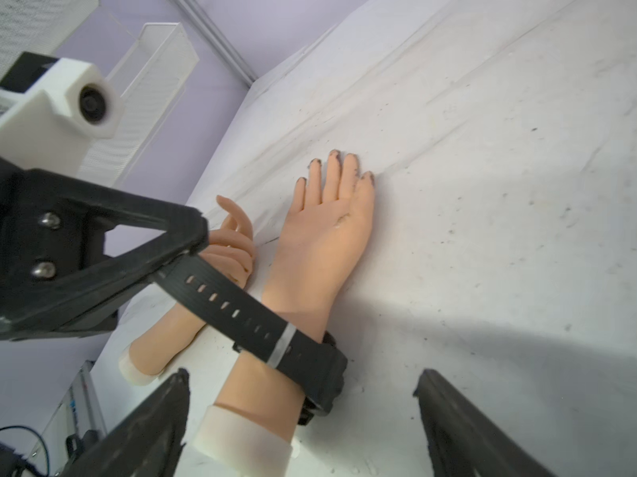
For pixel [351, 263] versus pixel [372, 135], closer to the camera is pixel [351, 263].
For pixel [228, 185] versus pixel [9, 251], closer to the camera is pixel [9, 251].
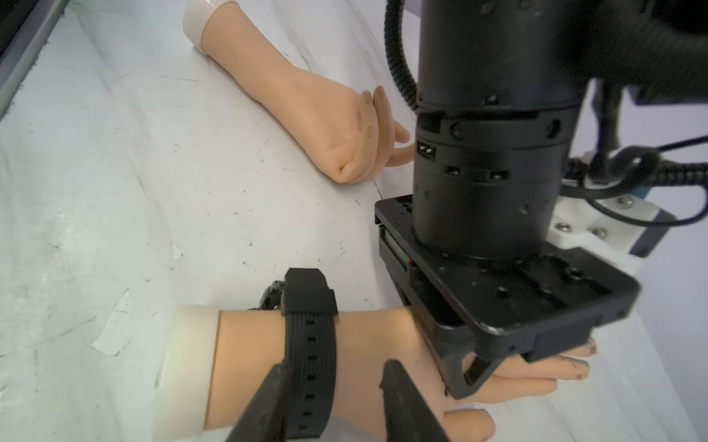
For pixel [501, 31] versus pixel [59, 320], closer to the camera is pixel [501, 31].
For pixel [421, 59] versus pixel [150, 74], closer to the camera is pixel [421, 59].
